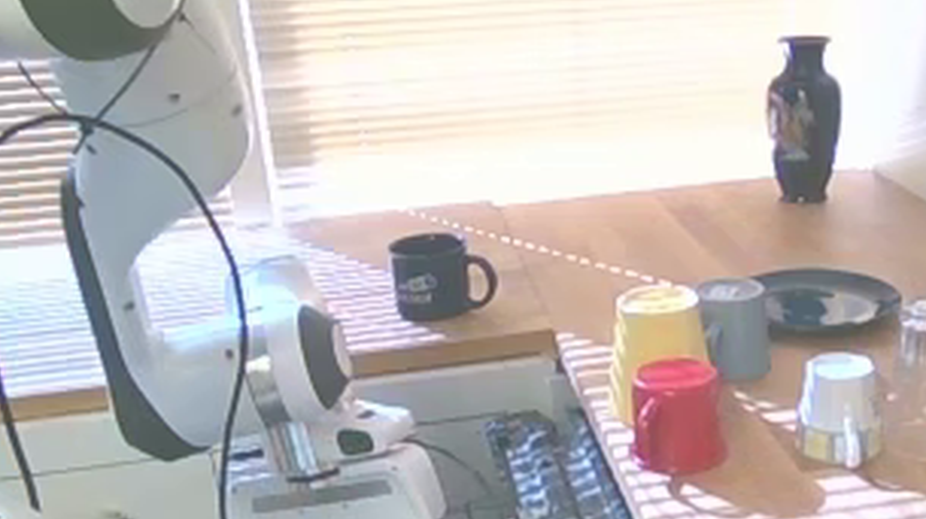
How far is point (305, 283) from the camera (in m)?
1.017
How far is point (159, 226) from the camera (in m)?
0.804
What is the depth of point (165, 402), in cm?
90.6
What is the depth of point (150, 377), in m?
0.898
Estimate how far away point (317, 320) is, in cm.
94.3
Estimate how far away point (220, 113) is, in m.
0.768
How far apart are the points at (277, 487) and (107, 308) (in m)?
0.271
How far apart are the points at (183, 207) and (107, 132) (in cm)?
7.0
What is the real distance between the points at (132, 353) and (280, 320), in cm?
11.2
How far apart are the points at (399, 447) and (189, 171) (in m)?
0.340
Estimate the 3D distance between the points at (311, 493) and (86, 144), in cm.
39.4
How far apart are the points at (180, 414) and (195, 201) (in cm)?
19.4
